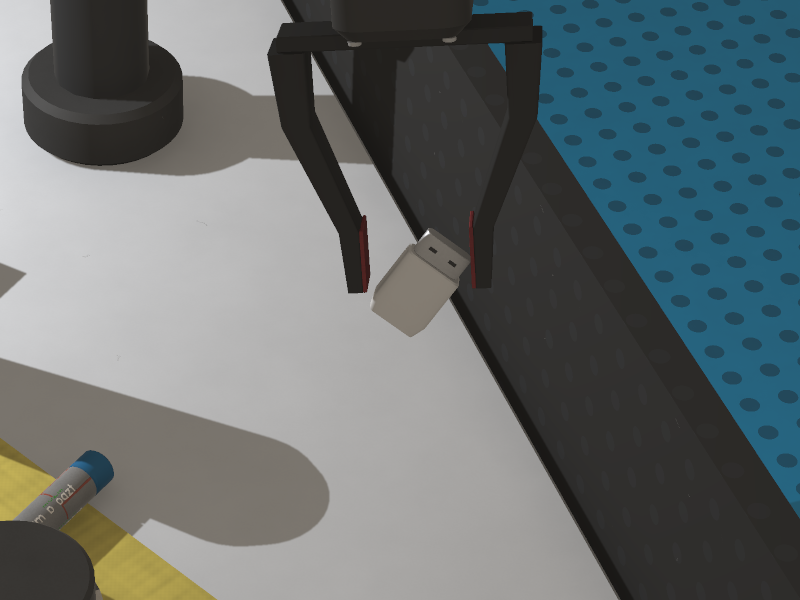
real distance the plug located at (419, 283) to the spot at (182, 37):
60 cm
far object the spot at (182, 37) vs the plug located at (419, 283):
the spot at (182, 37)
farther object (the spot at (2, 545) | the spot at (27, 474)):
the spot at (27, 474)
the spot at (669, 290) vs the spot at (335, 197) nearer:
the spot at (335, 197)
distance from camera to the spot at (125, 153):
143 cm
